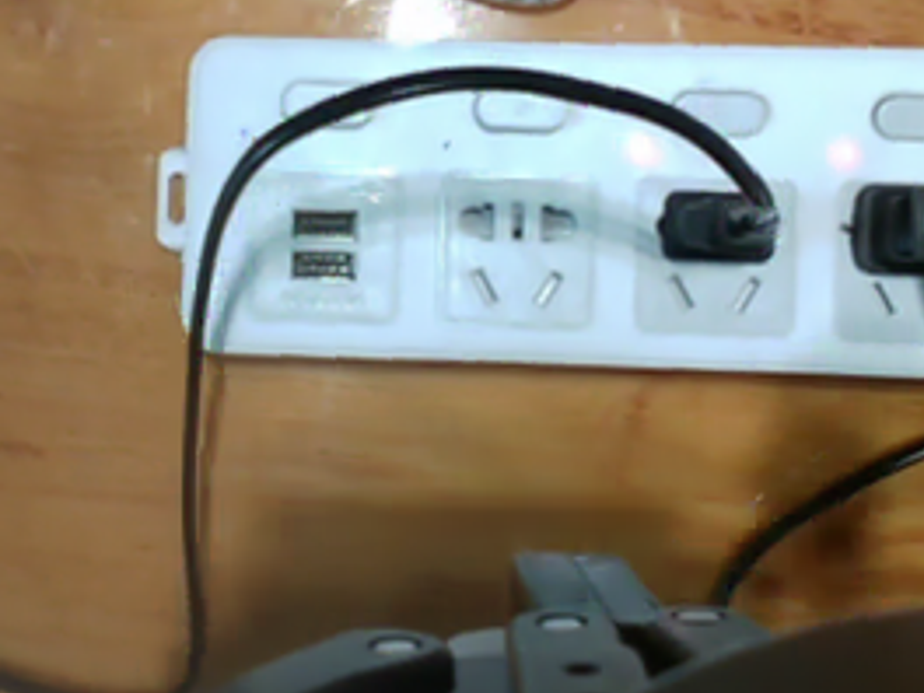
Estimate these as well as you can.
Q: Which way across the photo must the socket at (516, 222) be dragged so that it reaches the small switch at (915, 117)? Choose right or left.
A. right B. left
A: A. right
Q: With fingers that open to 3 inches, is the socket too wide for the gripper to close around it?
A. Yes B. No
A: B. No
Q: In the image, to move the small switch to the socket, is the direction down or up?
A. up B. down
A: B. down
